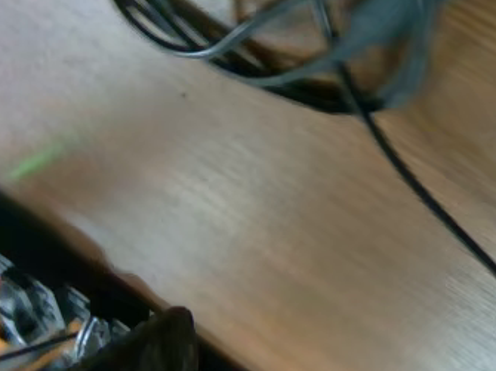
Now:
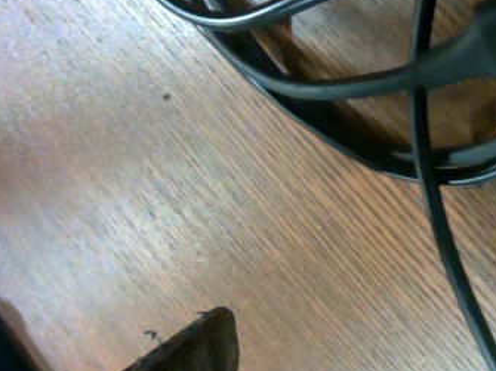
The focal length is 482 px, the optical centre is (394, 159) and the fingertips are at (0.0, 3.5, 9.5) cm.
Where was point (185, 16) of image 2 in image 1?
[187, 55]
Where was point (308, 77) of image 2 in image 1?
[278, 66]
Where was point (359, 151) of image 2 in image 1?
[319, 106]
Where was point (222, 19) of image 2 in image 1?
[210, 48]
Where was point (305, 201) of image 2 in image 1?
[297, 140]
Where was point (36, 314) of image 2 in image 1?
[152, 275]
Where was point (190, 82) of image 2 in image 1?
[197, 80]
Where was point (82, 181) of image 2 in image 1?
[146, 170]
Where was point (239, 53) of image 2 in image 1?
[232, 70]
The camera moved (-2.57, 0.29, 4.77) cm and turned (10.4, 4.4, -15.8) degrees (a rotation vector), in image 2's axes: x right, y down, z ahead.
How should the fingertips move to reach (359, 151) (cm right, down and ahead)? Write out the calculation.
Match in image 1: (319, 106)
Lens distortion: small
Corrected for the turn = (319, 106) rotated by (-10.4, -4.4, 15.8) degrees = (287, 169)
Parallax in x = 287 - 359 = -72 px
Pixels from centre = 287 - 394 = -107 px
Depth = (focal length * move right - pixels from centre * move ahead) / parallax = (482 * (-2.57) - (-107) * 4.77) / (-72) = (-1238.74 - (-510.39)) / (-72) = -728.35 / (-72) = 10.1 cm
Right of the camera = (x - centre x) * depth / focal length = (359 - 394) * 10.1 / 482 = -0.7 cm
Down from the camera = (y - centre y) * depth / focal length = (151 - 159) * 10.1 / 482 = -0.2 cm
From the fingertips = (right, down, depth) - fingertips = (-0.7, -0.2, 10.1) - (0.0, 3.5, 9.5) = (-0.7, -3.7, 0.6) cm
If I closed now, would that point be between the fingertips? no
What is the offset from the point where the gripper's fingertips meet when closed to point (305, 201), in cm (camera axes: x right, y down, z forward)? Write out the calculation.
Match in image 1: (297, 140)
Lens distortion: small
Corrected for the turn = (297, 140) rotated by (-10.4, -4.4, 15.8) degrees = (255, 196)
Parallax in x = 255 - 305 = -50 px
Pixels from centre = 255 - 394 = -139 px
Depth = (focal length * move right - pixels from centre * move ahead) / parallax = (482 * (-2.57) - (-139) * 4.77) / (-50) = (-1238.74 - (-663.03)) / (-50) = -575.71 / (-50) = 11.5 cm
Right of the camera = (x - centre x) * depth / focal length = (305 - 394) * 11.5 / 482 = -2.1 cm
Down from the camera = (y - centre y) * depth / focal length = (201 - 159) * 11.5 / 482 = 1.0 cm
From the fingertips = (right, down, depth) - fingertips = (-2.1, 1.0, 11.5) - (0.0, 3.5, 9.5) = (-2.1, -2.5, 2.0) cm
If I closed now, would that point be between the fingertips? no
